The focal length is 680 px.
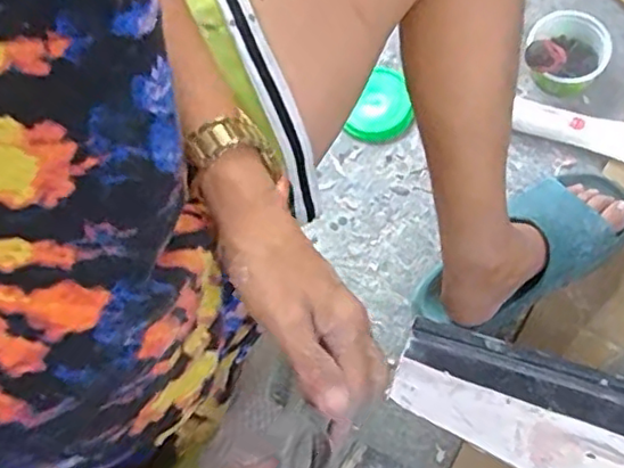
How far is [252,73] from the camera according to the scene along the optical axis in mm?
482

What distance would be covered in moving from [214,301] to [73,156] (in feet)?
0.552

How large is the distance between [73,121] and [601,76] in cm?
71.1

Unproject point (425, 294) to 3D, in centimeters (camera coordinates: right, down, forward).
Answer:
(12.6, 6.7, 73.5)

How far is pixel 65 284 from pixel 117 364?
63 mm

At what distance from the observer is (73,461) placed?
1.096 ft

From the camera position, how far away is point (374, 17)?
0.492 m

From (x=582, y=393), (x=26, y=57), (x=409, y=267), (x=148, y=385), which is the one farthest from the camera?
(x=409, y=267)

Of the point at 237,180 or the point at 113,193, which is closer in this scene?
the point at 113,193

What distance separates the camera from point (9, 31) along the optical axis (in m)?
0.237

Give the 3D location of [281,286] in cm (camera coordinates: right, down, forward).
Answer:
(-1.5, 2.8, 36.1)

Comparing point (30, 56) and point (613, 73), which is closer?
point (30, 56)

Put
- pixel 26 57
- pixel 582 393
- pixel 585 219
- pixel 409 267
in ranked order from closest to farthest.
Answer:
pixel 26 57 < pixel 582 393 < pixel 585 219 < pixel 409 267

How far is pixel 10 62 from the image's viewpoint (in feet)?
0.781

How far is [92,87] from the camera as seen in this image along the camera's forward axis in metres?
0.269

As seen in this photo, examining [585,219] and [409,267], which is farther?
[409,267]

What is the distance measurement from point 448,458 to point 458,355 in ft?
0.822

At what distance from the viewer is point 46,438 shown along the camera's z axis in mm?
305

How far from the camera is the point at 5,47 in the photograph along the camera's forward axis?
23.6cm

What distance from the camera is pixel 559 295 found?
0.707m

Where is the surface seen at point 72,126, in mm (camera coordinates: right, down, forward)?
(-83, -37, 262)

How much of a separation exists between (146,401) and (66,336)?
97mm

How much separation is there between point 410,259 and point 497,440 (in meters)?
0.325
